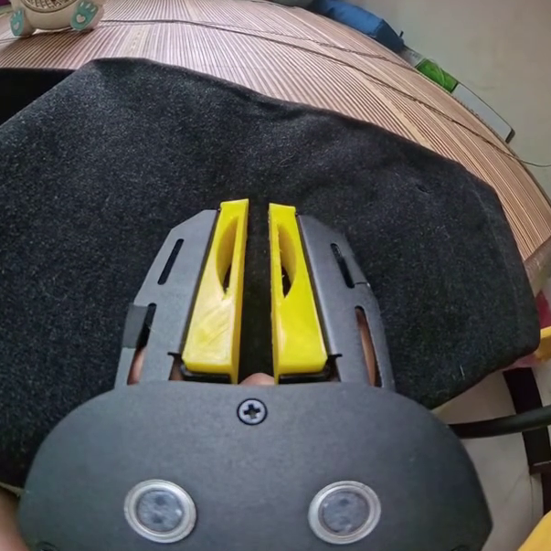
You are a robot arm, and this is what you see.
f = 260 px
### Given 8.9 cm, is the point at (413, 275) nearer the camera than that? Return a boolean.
False

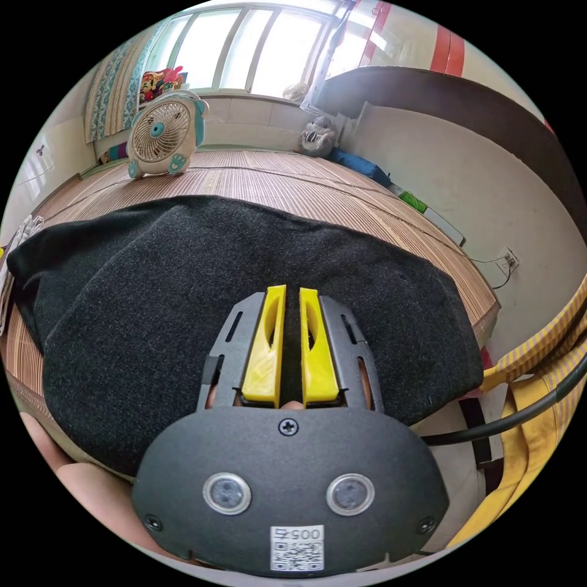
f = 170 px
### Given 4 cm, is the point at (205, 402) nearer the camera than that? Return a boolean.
False

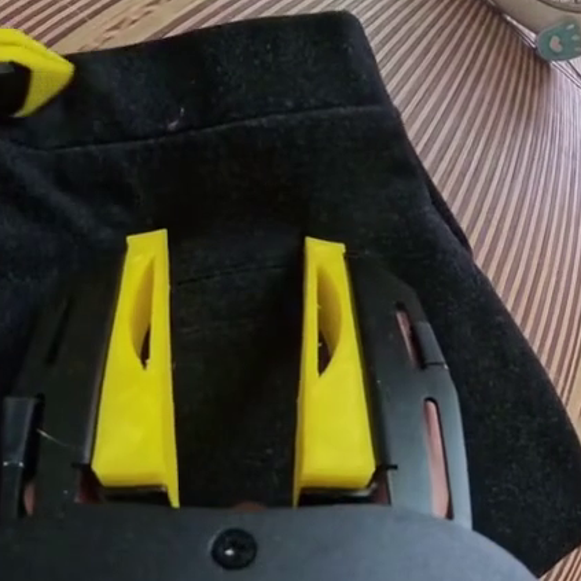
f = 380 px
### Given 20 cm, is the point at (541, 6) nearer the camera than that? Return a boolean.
False

